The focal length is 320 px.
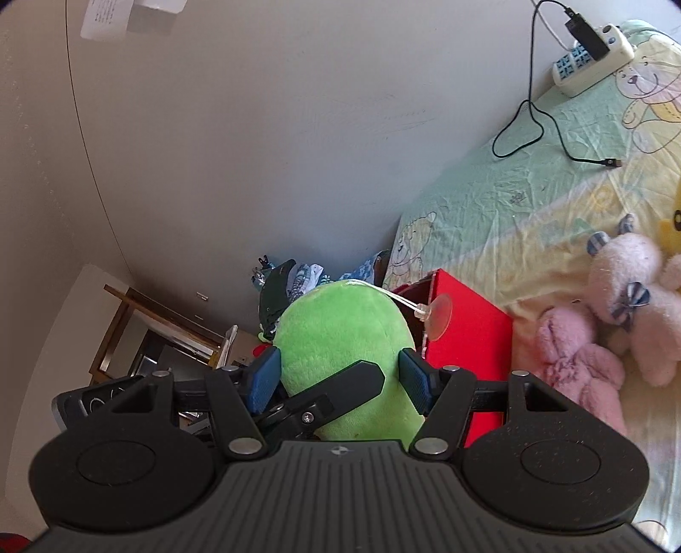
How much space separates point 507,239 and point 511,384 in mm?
377

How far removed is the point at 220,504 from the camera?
3.9cm

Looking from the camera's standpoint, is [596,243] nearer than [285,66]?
Yes

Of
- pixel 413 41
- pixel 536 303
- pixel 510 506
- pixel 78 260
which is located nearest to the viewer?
pixel 510 506

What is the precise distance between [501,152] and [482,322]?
37.2 centimetres

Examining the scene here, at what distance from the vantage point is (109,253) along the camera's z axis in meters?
1.82

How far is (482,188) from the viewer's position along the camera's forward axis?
0.52m

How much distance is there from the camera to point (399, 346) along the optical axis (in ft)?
0.45

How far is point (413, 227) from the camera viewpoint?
0.71 meters

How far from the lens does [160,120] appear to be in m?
0.73

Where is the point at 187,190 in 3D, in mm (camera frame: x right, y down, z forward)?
(-547, -309, 989)

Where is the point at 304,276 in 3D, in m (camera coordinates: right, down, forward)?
(-0.126, -0.007, 1.010)

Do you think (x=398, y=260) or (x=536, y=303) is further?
(x=398, y=260)

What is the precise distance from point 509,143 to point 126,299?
237.4 centimetres

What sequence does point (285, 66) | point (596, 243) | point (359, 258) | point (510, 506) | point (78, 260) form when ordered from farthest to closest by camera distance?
point (78, 260) > point (359, 258) > point (285, 66) > point (596, 243) > point (510, 506)

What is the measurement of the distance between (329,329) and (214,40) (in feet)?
2.29

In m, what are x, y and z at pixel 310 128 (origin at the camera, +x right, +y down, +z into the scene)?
(-0.077, -0.347, 0.672)

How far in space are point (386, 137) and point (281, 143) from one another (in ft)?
0.87

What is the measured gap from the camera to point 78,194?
122.8 cm

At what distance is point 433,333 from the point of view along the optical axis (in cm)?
26.0

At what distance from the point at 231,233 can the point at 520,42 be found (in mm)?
1099

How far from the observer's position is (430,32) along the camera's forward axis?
413 millimetres

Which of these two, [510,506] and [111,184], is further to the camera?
[111,184]
